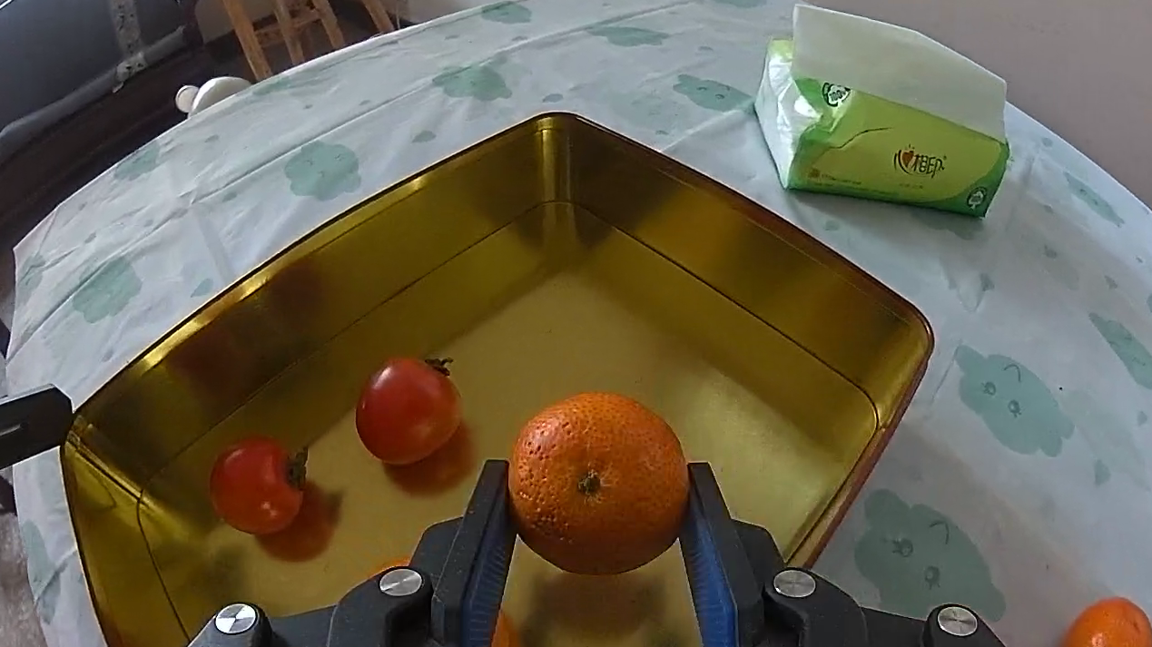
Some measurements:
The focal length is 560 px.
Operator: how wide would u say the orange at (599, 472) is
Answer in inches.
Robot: 1.4in
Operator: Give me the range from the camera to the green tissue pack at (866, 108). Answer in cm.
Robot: 23.6cm
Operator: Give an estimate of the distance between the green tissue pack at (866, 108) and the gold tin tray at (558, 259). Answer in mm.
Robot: 169mm
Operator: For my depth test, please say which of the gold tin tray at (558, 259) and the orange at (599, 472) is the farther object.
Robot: the gold tin tray
